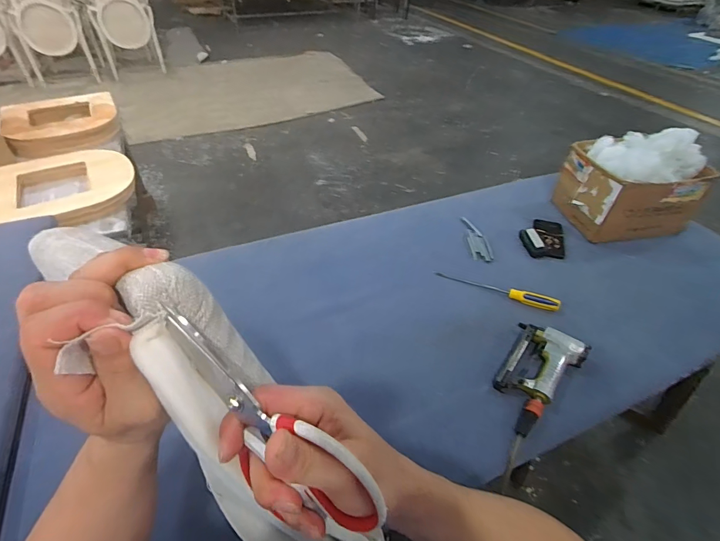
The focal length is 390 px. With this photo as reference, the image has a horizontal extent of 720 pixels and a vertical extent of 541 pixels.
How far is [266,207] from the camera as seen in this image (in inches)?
96.57

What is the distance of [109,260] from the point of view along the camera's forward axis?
0.245 meters

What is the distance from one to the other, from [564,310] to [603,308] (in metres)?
0.155

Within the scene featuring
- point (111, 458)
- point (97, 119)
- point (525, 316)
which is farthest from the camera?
point (97, 119)

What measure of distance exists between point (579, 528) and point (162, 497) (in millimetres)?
1210

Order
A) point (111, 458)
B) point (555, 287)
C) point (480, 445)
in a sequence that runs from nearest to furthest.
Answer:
point (111, 458), point (480, 445), point (555, 287)

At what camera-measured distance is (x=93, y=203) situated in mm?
1263

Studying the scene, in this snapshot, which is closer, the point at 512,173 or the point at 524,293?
the point at 524,293

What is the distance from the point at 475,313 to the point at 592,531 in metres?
0.863

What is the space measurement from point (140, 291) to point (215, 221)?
7.659 ft

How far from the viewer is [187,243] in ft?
7.393

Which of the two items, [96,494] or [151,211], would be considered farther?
[151,211]

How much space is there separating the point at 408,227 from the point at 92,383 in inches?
38.19

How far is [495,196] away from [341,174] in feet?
4.886

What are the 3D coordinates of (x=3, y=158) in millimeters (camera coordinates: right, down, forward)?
(-1420, -446, 1537)

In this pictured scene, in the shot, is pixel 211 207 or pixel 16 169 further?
pixel 211 207

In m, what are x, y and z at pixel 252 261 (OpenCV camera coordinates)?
(-0.282, -0.024, 1.016)

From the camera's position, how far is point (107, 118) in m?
1.711

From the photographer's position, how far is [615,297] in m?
0.993

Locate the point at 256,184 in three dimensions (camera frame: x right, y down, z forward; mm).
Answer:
(-701, -585, 2623)

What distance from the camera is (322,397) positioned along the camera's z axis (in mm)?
271

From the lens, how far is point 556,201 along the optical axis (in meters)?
1.161

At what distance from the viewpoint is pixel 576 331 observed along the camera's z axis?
118.4cm
